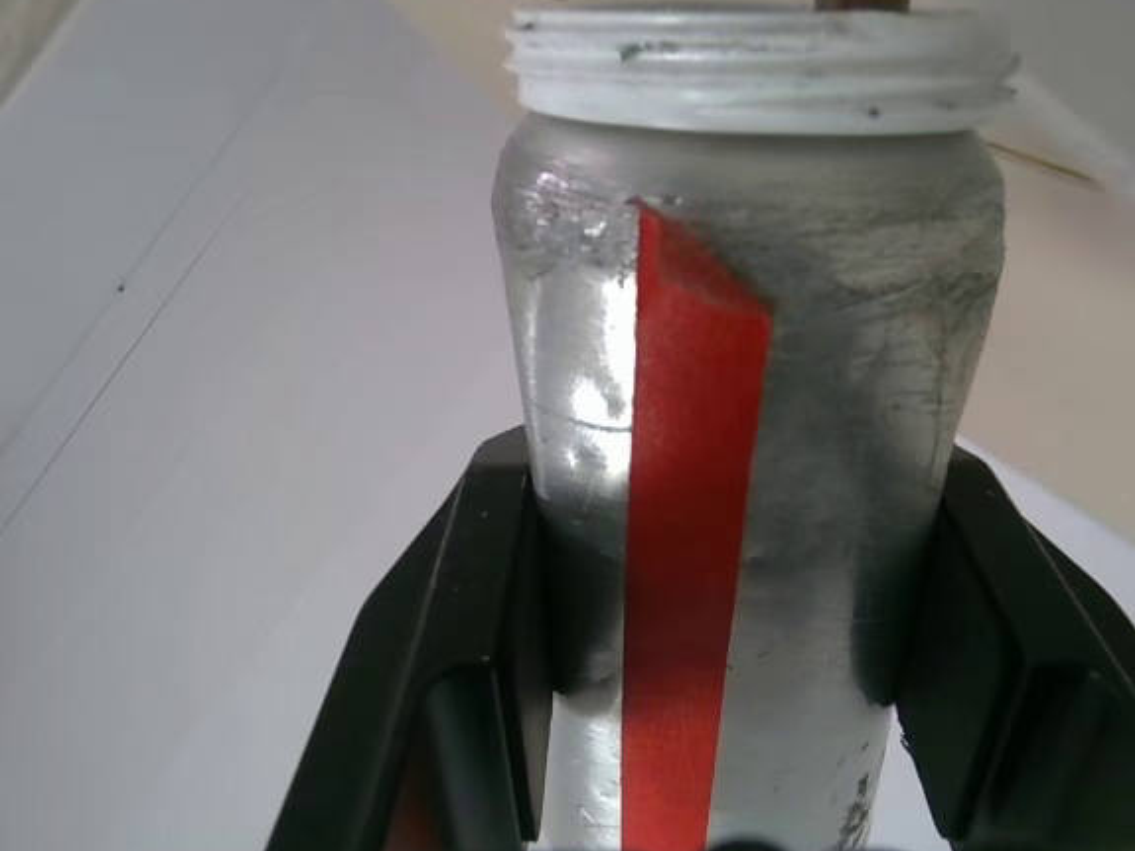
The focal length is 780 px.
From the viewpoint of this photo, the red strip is 2 in away.
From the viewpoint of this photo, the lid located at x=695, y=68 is 2 in away.
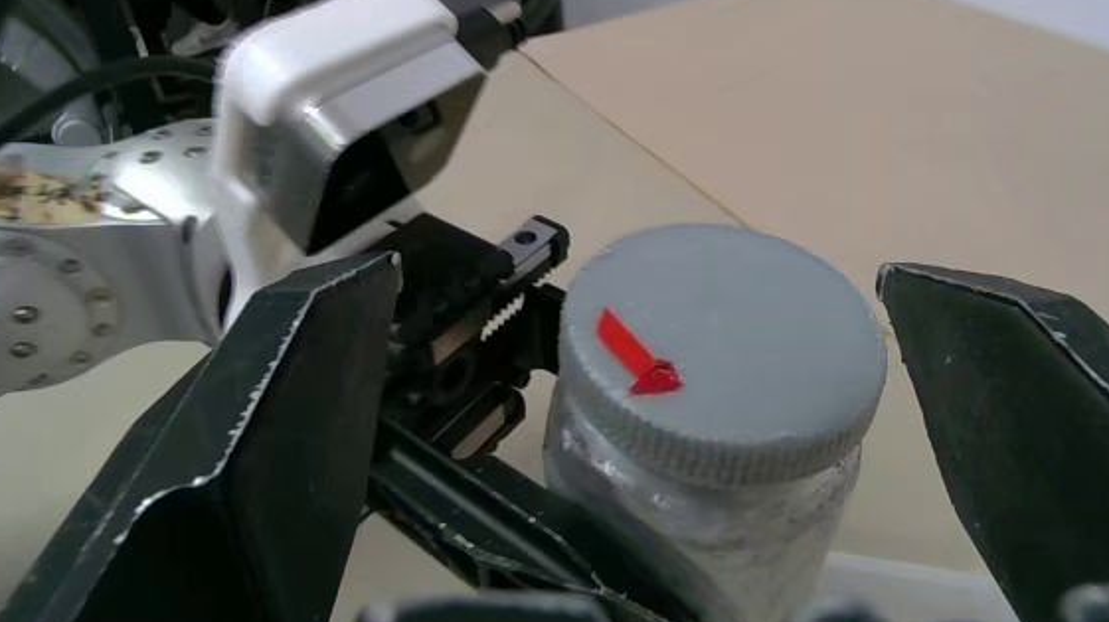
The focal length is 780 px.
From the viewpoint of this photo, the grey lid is 4 in away.
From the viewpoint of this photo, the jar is 4 in away.
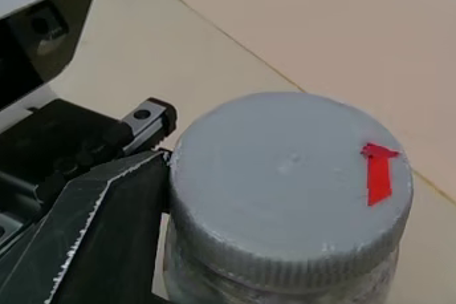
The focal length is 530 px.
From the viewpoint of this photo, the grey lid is 4 in away.
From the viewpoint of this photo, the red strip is 4 in away.
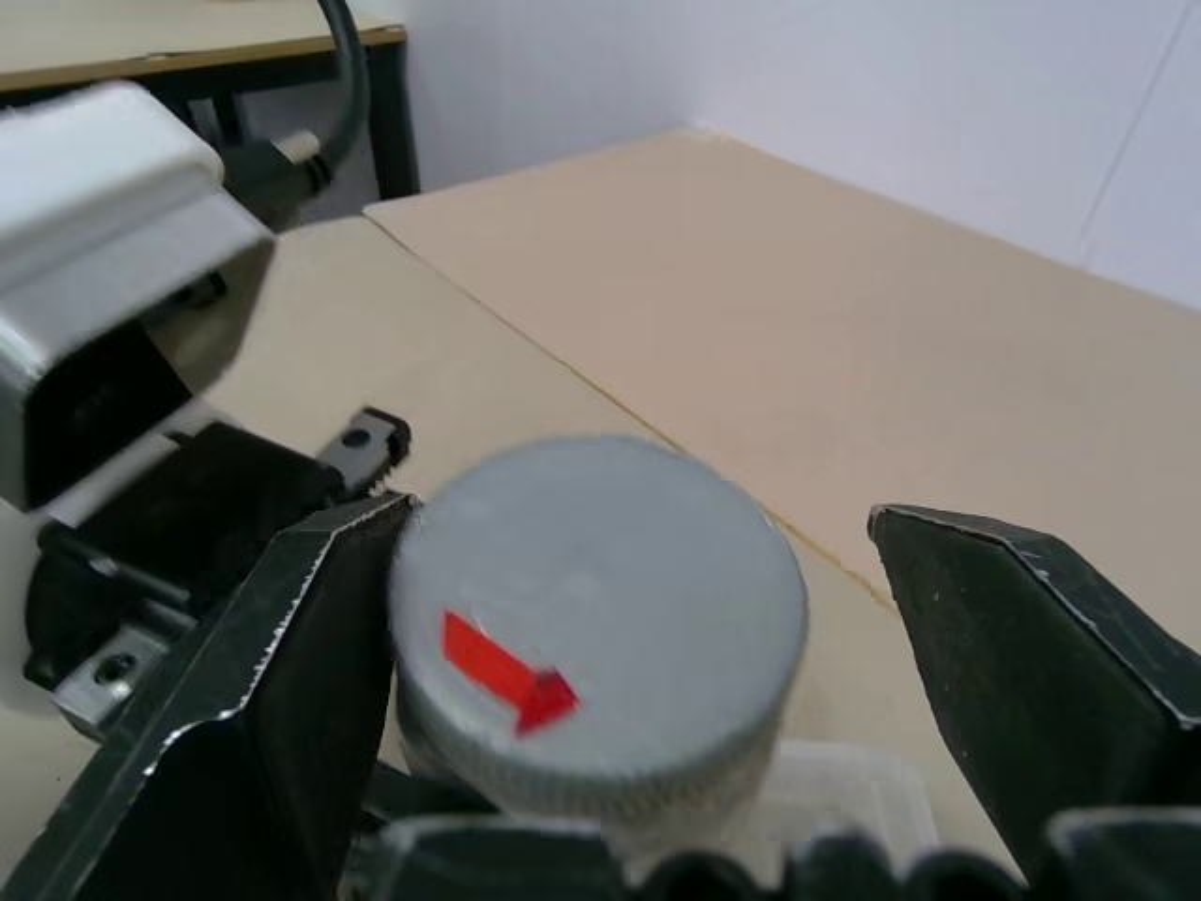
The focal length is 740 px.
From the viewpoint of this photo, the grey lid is 4 in away.
